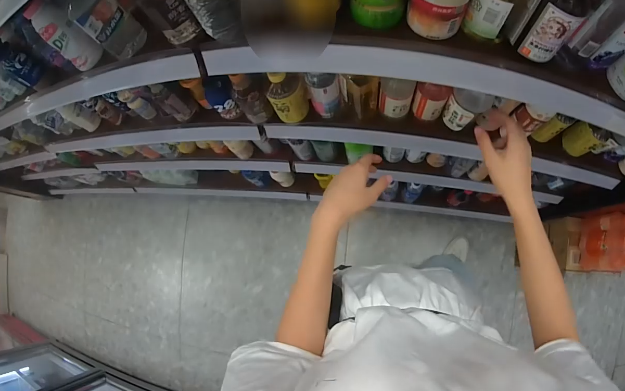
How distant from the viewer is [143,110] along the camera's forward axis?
2.349ft

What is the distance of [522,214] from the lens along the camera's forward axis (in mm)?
350

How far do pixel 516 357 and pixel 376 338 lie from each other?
135 millimetres

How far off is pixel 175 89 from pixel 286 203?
90.8 centimetres

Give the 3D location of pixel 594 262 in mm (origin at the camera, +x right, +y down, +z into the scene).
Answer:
(936, 194, 747)

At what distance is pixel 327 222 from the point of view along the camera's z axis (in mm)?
414

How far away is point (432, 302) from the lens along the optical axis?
39.9 cm

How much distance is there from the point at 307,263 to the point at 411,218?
1.052 metres

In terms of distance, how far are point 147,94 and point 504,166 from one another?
67.0 cm

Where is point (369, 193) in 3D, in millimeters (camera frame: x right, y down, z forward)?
(80, -3, 448)

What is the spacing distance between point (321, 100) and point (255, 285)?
3.579 ft

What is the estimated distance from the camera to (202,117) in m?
0.709

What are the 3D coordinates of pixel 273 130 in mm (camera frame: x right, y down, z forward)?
(-91, -147, 715)

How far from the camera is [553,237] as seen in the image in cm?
89.8

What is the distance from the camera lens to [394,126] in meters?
0.649

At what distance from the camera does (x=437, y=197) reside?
3.910 feet

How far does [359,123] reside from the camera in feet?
2.158

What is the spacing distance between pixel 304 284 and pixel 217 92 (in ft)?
1.374

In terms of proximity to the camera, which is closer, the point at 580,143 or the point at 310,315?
the point at 310,315
